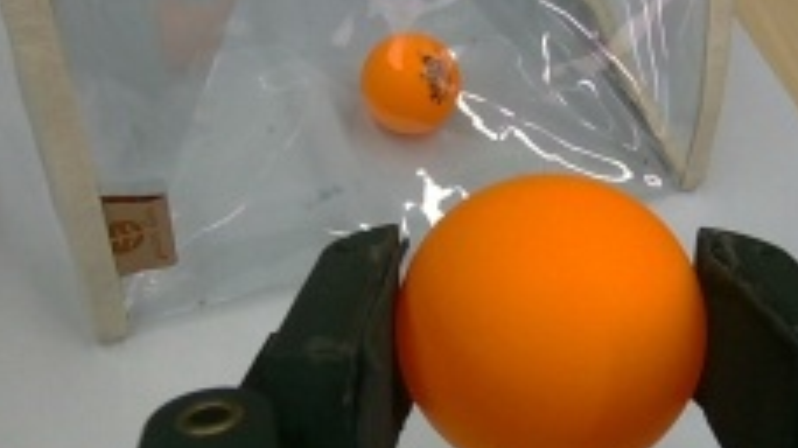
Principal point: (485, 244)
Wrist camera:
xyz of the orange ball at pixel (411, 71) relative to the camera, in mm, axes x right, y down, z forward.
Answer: -29, -67, 295
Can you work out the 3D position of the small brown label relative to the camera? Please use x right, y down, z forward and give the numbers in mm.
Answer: -103, -7, 225
